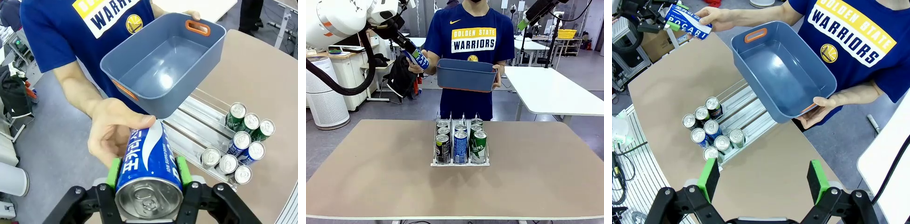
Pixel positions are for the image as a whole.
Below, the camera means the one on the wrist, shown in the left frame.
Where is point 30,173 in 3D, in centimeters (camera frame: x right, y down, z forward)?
(-156.5, 79.1, 170.8)

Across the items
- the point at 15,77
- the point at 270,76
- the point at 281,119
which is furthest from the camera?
the point at 15,77

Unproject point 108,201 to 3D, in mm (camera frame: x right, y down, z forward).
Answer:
(-25, 53, 88)

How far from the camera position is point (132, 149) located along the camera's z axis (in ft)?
0.45

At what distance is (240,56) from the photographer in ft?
2.25

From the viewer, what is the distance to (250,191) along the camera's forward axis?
0.45 meters

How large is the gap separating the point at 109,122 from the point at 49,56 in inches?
12.22

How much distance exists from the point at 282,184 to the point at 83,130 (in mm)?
1855

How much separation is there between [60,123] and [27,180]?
0.89 metres

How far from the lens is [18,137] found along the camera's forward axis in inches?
80.54

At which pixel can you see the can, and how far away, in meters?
(149,154), 0.124 meters

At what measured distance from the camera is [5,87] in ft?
4.92

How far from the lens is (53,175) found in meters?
1.63

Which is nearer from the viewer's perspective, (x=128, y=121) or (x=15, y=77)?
(x=128, y=121)

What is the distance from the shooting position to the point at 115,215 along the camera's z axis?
7.9 centimetres

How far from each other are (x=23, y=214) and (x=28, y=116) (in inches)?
58.72

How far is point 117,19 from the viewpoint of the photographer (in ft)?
1.40

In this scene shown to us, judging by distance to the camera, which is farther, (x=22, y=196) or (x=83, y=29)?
(x=22, y=196)
